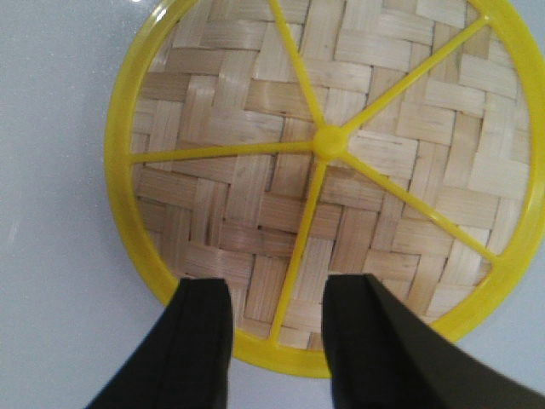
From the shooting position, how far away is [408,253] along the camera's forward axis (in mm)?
189

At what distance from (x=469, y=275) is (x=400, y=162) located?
6.3 cm

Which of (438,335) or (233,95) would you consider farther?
(233,95)

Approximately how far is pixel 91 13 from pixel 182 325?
0.20 meters

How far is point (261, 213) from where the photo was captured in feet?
0.61

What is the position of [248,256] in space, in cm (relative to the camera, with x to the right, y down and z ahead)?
(-1.0, 2.9, 19.2)

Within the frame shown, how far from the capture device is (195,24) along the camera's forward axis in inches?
7.87

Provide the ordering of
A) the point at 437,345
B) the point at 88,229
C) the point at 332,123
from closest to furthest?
the point at 437,345, the point at 332,123, the point at 88,229

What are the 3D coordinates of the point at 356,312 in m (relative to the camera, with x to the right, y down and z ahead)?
(0.020, 0.027, 0.096)

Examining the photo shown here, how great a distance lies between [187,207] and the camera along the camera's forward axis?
196 mm

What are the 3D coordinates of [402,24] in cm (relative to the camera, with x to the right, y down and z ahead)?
(5.9, -7.6, 18.9)

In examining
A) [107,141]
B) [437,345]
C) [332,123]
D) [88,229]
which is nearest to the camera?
[437,345]

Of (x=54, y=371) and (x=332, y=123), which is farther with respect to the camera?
(x=54, y=371)

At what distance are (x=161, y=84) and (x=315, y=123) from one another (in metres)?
0.08

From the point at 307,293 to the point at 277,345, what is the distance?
0.101ft

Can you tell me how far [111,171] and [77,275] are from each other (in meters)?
0.06

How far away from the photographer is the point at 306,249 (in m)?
0.19

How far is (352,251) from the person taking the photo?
0.614 feet

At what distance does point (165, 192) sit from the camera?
0.20 metres

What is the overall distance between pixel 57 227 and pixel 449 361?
21.2 cm

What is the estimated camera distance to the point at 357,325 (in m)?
0.09

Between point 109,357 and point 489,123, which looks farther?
point 109,357

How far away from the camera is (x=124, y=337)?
0.23 meters
